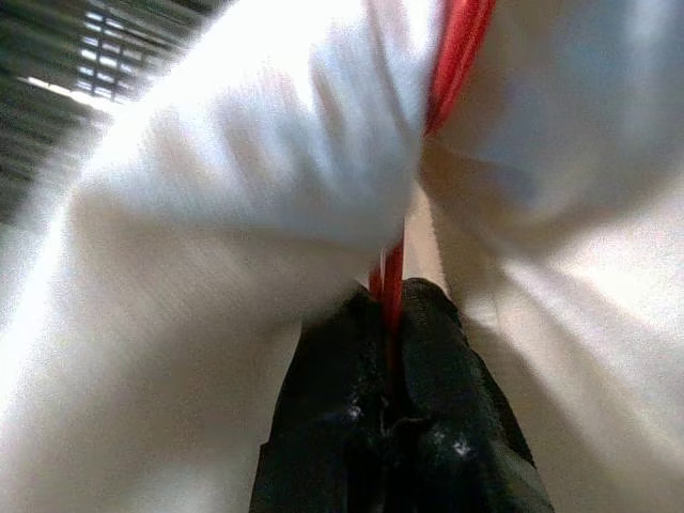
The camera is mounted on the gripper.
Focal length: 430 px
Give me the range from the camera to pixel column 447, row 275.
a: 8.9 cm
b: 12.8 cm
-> a
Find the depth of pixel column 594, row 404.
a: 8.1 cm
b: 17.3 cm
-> a
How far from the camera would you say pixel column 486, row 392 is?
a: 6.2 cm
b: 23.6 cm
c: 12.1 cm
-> a
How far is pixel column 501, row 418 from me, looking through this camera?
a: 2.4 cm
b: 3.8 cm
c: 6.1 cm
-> c
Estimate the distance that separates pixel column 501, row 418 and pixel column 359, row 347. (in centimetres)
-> 2.2 cm
